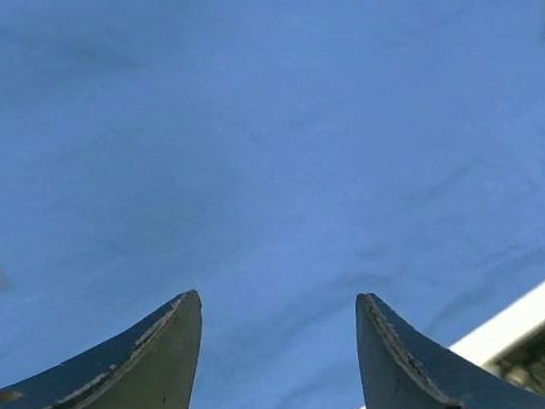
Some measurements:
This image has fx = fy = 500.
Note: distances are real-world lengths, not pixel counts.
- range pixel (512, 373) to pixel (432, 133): 32.7 centimetres.
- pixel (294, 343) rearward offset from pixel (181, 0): 9.2 centimetres.
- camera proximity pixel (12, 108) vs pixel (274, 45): Pixel (12, 108).
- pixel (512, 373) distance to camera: 55.2 centimetres.
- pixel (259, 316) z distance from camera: 36.8 centimetres.
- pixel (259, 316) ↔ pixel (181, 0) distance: 21.6 centimetres.
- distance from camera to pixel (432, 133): 40.8 centimetres.
